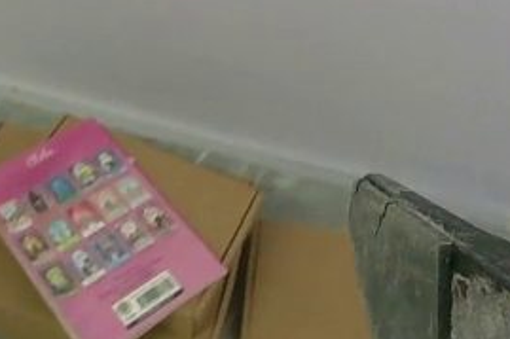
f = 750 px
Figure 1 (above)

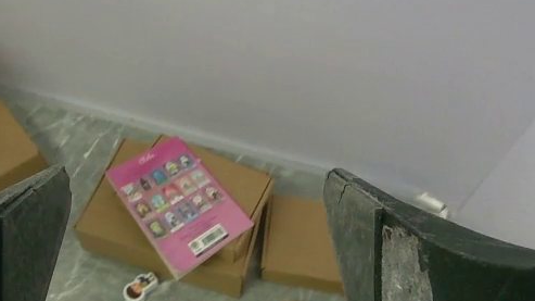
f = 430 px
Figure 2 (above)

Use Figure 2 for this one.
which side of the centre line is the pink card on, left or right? left
